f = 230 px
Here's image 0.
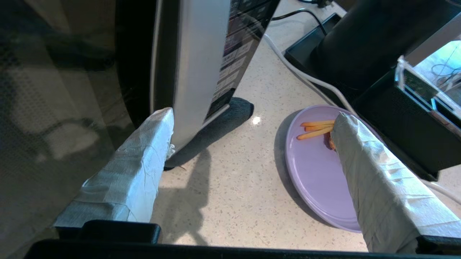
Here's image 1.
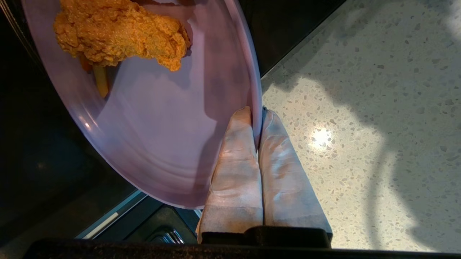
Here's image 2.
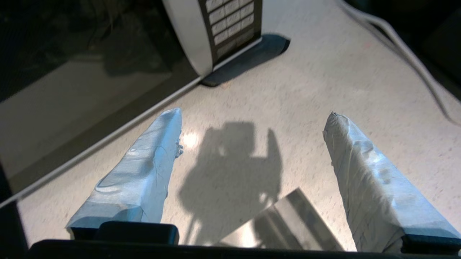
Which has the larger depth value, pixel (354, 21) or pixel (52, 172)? Pixel (354, 21)
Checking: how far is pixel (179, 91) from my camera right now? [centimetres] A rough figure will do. 37 centimetres
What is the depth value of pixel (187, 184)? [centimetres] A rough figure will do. 36 centimetres
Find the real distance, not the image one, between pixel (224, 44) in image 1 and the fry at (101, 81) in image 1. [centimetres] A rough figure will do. 14 centimetres
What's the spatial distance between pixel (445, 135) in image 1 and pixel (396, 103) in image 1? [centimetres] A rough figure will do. 4 centimetres
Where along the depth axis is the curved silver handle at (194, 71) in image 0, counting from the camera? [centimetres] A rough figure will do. 12 centimetres
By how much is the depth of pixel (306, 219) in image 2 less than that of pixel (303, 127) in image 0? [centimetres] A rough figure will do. 5 centimetres
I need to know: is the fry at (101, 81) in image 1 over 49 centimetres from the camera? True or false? False
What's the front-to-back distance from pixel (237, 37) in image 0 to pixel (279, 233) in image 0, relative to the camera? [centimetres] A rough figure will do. 12 centimetres
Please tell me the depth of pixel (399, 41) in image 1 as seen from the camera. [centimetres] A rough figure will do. 14 centimetres
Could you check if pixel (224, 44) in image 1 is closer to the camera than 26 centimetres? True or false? True
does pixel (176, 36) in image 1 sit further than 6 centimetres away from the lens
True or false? True
